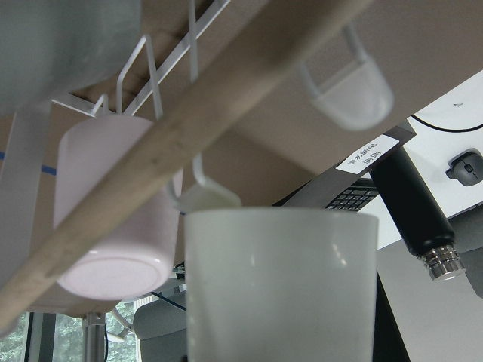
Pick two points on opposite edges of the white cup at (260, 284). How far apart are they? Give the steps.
Real span: about 5.7 cm
Edges: (188, 284), (375, 284)
Span in pixels = 375 - 188 = 187 px
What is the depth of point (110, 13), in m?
0.121
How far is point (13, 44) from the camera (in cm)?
8.3
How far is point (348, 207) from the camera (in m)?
0.721
